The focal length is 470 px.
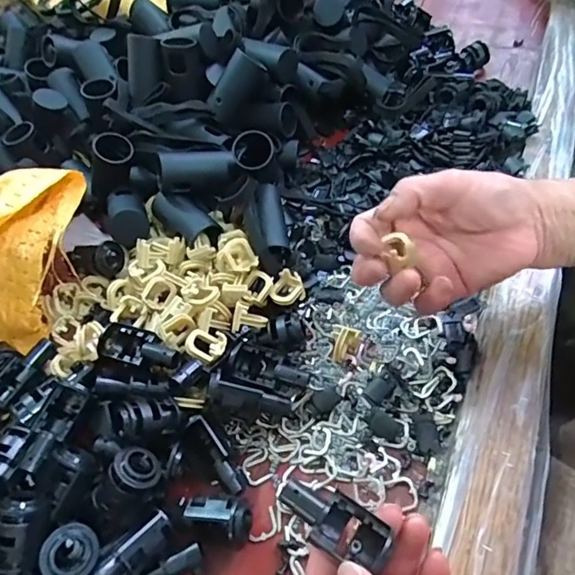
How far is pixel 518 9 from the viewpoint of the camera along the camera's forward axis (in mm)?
600

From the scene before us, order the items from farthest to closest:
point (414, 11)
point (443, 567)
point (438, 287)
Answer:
point (414, 11), point (438, 287), point (443, 567)

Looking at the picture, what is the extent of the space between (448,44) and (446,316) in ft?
1.201

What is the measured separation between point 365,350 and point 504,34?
465 millimetres

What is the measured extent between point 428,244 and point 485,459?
0.437 ft

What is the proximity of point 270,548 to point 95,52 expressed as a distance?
1.565 ft

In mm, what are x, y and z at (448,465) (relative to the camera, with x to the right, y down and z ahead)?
(98, 108, 289)

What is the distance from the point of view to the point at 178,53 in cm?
41.2

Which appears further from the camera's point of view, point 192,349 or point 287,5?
point 287,5

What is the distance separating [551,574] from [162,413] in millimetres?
239

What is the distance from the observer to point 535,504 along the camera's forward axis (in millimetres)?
267

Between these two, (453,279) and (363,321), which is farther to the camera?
(363,321)

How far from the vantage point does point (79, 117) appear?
47.8 centimetres

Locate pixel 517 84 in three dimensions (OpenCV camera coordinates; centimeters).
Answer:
(24.4, -21.5, 50.3)

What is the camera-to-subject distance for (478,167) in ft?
1.383

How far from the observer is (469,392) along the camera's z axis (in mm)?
308

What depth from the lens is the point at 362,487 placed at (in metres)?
0.290

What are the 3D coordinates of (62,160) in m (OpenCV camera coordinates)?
(-0.221, -0.125, 0.466)

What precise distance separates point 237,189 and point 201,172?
3.5 cm

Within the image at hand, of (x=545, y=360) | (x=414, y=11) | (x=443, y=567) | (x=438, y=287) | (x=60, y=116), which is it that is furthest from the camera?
(x=414, y=11)

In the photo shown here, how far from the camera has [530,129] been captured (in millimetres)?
432

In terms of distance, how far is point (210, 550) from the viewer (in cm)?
27.8

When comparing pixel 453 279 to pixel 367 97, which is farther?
pixel 367 97
